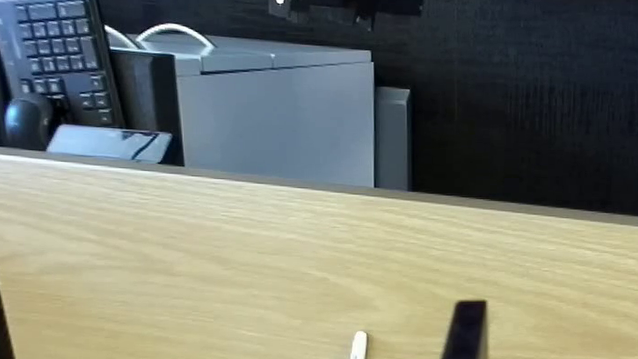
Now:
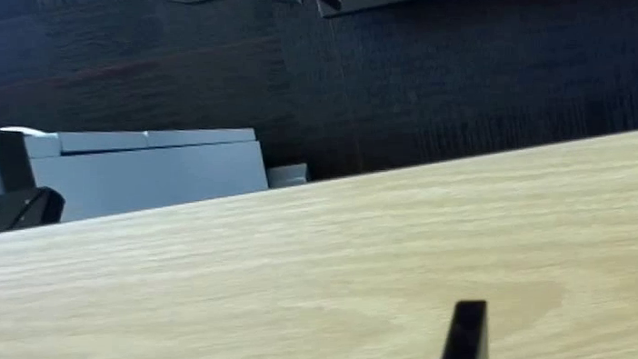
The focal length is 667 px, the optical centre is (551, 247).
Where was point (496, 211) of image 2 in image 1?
[457, 247]
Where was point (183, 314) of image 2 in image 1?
[236, 256]
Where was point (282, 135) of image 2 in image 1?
[394, 61]
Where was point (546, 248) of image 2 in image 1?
[488, 284]
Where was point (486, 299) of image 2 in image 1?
[439, 307]
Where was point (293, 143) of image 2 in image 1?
[402, 68]
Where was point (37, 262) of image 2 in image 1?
[151, 194]
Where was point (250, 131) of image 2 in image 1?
[367, 53]
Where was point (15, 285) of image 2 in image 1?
[136, 206]
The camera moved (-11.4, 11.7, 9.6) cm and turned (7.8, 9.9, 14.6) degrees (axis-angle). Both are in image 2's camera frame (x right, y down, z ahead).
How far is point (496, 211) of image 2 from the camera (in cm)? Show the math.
Same point in image 1: (457, 247)
Lens distortion: small
Corrected for the turn = (457, 247) rotated by (-7.8, -9.9, -14.6) degrees = (350, 380)
Parallax in y = 380 - 211 = 169 px
Pixels from centre = 380 - 247 = 133 px
Depth = (focal length · move down - pixels from centre · move ahead) / parallax = (667 · 11.7 - 133 · 9.6) / 169 = (7803.9 - 1276.8) / 169 = 6527.1 / 169 = 38.6 cm
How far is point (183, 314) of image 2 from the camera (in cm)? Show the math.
Same point in image 1: (236, 256)
Lens distortion: small
Corrected for the turn = (236, 256) rotated by (-7.8, -9.9, -14.6) degrees = (100, 458)
Parallax in y = 458 - 314 = 144 px
Pixels from centre = 458 - 247 = 211 px
Depth = (focal length · move down - pixels from centre · move ahead) / parallax = (667 · 11.7 - 211 · 9.6) / 144 = (7803.9 - 2025.6) / 144 = 5778.3 / 144 = 40.1 cm
